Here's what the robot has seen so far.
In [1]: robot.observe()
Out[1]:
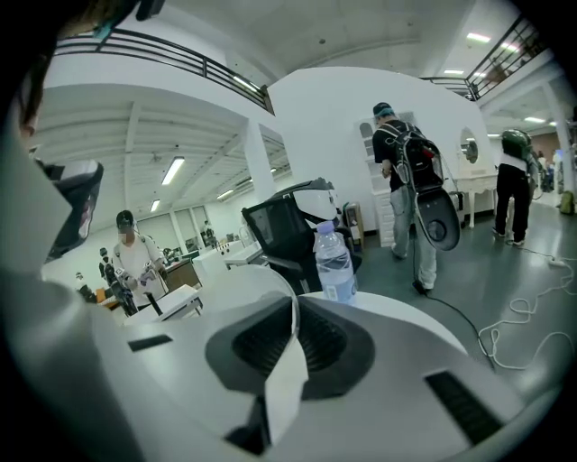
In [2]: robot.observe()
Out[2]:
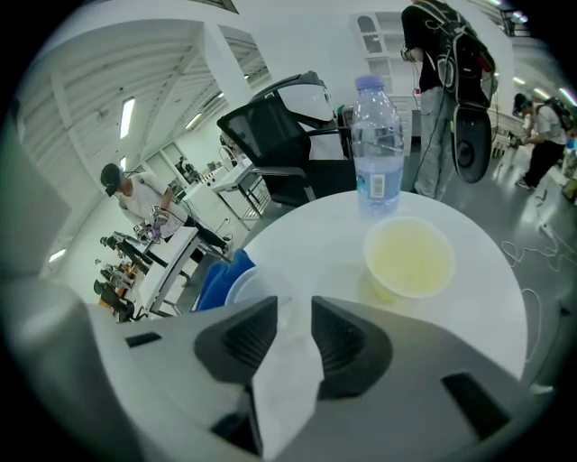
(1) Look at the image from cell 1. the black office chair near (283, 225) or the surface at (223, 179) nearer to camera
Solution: The black office chair near (283, 225)
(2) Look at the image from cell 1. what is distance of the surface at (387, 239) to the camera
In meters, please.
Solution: About 1.66 m
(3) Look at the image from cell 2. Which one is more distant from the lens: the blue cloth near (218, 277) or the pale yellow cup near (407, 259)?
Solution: The blue cloth
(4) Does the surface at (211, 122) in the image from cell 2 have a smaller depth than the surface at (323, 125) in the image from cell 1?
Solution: No
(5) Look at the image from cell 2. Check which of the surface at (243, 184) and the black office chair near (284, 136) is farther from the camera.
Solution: The surface at (243, 184)
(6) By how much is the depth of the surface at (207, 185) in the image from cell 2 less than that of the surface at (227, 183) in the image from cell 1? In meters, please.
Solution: 1.80 m
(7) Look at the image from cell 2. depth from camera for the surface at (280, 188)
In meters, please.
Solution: About 0.81 m
